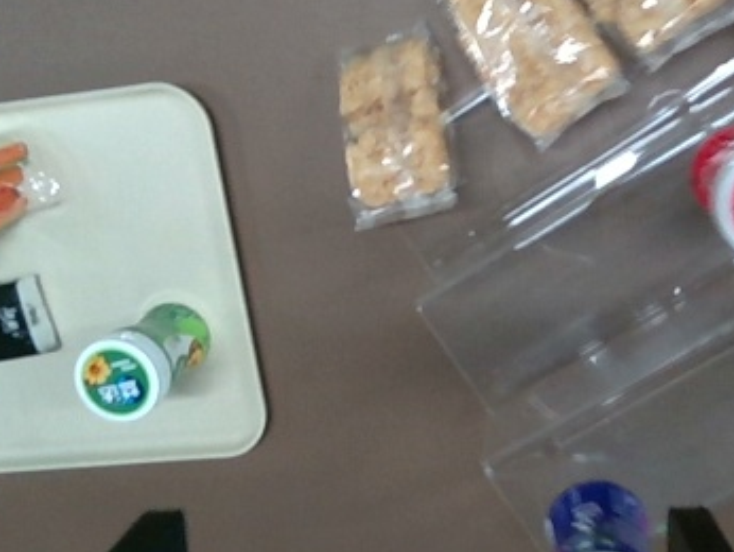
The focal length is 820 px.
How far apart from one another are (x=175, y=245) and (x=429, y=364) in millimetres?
194

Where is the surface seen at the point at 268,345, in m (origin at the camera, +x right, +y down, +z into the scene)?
(-0.068, 0.048, 0.596)

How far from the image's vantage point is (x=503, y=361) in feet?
1.83

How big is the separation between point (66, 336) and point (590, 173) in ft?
1.28

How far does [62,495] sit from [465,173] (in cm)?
40.0

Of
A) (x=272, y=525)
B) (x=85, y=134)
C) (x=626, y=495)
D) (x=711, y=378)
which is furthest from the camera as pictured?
(x=272, y=525)

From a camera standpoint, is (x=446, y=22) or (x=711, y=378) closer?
(x=711, y=378)

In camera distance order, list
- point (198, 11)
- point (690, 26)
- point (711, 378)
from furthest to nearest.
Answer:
point (198, 11) > point (711, 378) > point (690, 26)

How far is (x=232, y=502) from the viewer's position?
2.093ft

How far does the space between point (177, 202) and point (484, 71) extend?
233 mm

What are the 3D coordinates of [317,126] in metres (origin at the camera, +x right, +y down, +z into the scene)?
(-0.032, -0.099, 0.545)

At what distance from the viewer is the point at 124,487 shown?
2.147 feet

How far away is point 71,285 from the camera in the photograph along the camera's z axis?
61.5cm

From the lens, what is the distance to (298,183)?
55.9cm

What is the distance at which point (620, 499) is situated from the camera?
0.39m

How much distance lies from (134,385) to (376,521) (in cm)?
20.6

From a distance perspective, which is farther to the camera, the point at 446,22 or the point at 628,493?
the point at 446,22

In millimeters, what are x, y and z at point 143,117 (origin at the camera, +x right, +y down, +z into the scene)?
(-148, -106, 568)

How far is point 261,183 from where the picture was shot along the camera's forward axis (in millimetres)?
564

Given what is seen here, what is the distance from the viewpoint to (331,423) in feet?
1.97

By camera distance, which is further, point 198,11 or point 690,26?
point 198,11

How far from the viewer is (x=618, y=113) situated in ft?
1.62

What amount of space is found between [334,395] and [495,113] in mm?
230
